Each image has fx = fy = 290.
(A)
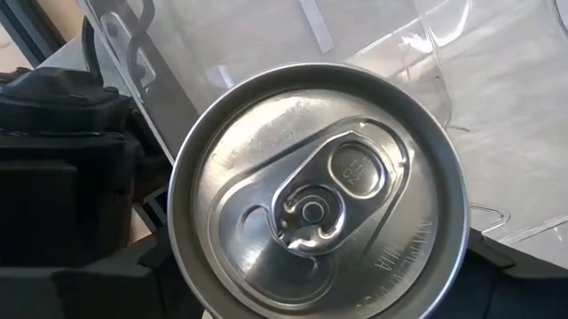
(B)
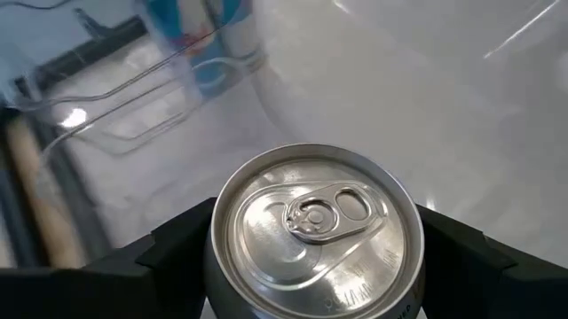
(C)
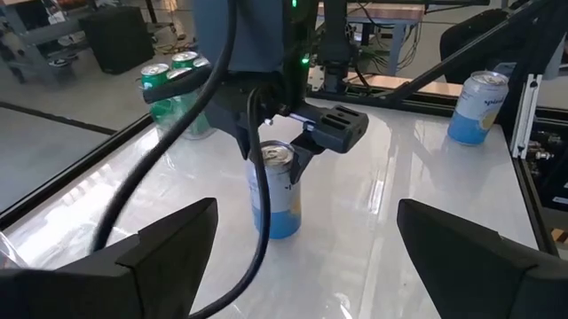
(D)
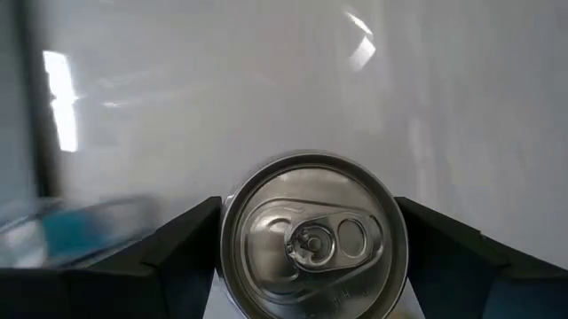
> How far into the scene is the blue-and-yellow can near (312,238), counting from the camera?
About 85 mm
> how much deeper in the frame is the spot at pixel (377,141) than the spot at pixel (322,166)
About 190 mm
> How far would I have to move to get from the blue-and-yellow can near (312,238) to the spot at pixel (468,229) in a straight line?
About 43 mm
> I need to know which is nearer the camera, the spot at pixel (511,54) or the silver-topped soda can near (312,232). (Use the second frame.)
The silver-topped soda can near (312,232)
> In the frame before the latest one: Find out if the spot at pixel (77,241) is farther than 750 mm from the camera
No
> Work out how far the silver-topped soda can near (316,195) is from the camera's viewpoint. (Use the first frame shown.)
About 70 mm
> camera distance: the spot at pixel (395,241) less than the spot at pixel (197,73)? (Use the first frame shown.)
Yes
